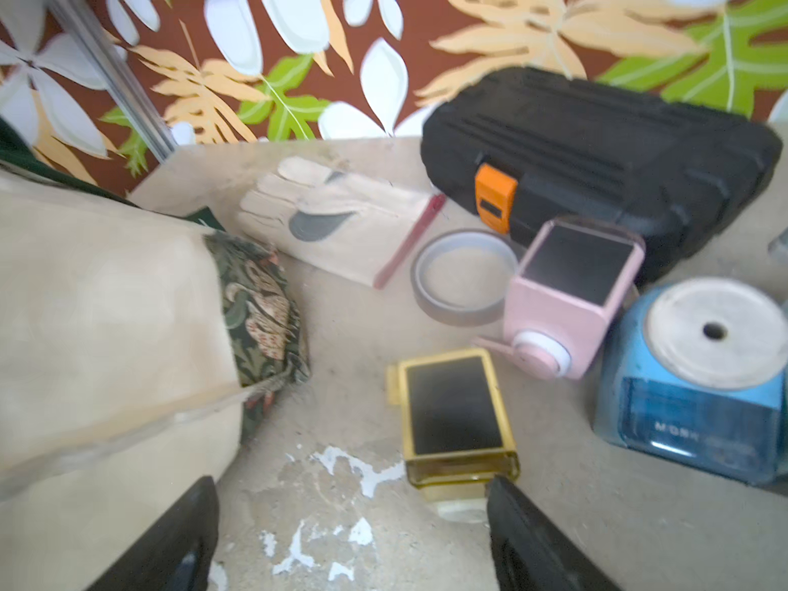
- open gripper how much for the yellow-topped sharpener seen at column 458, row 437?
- 4.7 centimeters
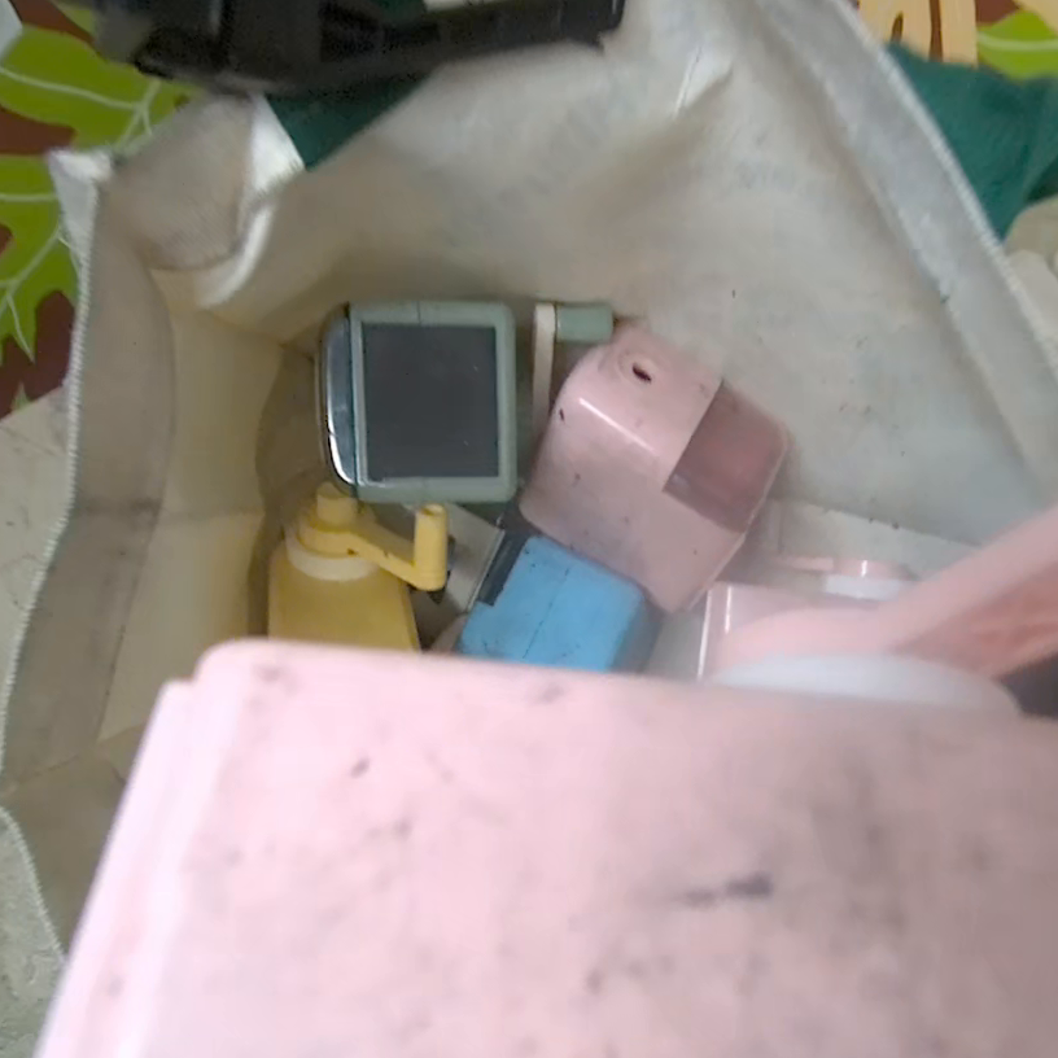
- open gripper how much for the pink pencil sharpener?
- 7.6 centimeters
